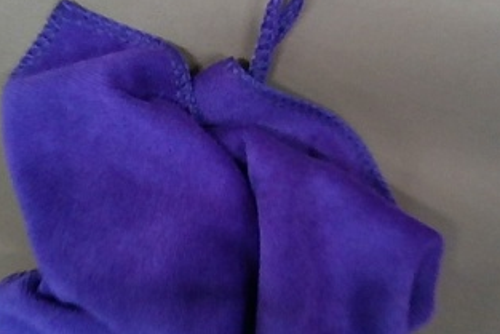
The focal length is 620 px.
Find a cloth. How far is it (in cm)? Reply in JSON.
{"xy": [230, 290], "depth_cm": 20.8}
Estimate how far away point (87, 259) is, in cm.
21.0
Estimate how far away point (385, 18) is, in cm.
21.8
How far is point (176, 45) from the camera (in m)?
0.221
